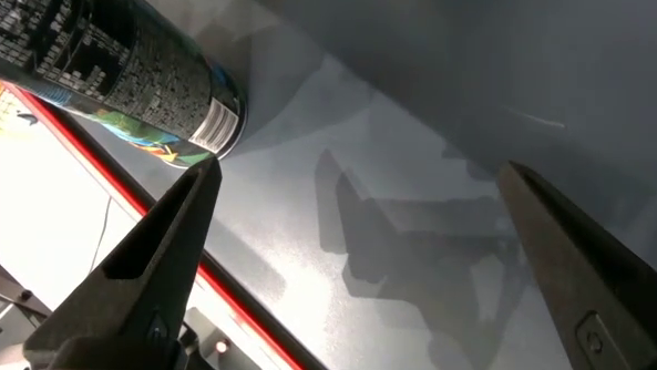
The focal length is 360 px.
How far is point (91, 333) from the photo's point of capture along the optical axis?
0.212 ft

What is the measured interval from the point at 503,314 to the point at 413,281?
53mm

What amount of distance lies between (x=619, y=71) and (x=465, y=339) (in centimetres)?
17.3

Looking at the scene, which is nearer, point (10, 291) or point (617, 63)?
point (617, 63)

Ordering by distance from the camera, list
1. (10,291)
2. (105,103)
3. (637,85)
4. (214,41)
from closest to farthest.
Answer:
(105,103), (637,85), (214,41), (10,291)

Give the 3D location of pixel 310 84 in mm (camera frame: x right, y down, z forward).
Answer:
(-12, -66, 237)

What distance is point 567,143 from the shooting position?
199 millimetres

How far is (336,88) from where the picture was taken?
0.233 meters

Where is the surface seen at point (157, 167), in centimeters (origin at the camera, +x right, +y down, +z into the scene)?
(-11.6, -1.2, 24.8)

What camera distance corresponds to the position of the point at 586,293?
0.079m

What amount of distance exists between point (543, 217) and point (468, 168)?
12.0cm

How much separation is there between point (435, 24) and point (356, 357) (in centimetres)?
20.5

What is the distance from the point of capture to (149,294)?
7.5 cm

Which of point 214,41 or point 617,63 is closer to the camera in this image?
point 617,63

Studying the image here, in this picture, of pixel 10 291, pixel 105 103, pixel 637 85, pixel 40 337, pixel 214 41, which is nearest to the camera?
pixel 40 337

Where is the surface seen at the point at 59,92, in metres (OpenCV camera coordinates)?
(-0.082, -0.028, 0.110)

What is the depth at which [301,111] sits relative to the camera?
238 mm

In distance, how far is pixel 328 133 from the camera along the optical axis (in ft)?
0.763

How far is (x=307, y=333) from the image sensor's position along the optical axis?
21.7 centimetres

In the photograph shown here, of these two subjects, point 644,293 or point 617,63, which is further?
point 617,63

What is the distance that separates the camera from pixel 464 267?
0.690ft

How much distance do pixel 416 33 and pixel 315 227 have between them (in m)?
0.136

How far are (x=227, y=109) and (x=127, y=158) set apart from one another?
0.103 metres
